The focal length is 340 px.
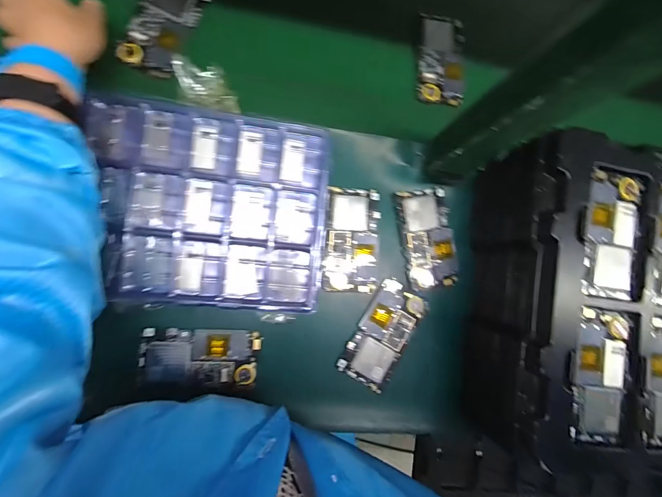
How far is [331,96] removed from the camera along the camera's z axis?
50.7 centimetres

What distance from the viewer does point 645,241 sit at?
34.6 centimetres

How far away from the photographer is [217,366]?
384mm

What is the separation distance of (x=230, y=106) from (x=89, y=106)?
135 millimetres

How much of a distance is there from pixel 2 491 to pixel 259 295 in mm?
232

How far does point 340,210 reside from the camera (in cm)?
41.0

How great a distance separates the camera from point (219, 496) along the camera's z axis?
0.211 m

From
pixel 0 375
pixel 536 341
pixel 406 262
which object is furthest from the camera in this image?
pixel 406 262

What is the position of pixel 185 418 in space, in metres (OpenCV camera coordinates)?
(-0.102, 0.119, 0.243)

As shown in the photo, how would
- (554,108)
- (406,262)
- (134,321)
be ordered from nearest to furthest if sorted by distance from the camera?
(554,108) < (134,321) < (406,262)

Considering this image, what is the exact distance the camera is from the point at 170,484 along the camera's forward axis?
20.3 cm

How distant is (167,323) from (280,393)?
5.85 inches

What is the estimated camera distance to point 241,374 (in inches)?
15.09

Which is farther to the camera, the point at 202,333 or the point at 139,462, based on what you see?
the point at 202,333

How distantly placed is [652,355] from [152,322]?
0.521 metres

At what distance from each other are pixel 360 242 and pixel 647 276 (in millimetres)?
295

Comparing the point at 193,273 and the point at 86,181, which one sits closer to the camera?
the point at 86,181

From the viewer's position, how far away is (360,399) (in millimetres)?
418

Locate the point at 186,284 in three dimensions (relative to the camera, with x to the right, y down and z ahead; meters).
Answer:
(-0.150, 0.037, 0.355)

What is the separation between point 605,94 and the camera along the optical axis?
0.224 m

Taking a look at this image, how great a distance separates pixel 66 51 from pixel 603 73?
1.371ft

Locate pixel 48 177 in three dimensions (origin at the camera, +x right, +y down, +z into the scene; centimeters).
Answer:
(-21.4, -5.4, 26.0)

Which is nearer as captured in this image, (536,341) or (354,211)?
(536,341)
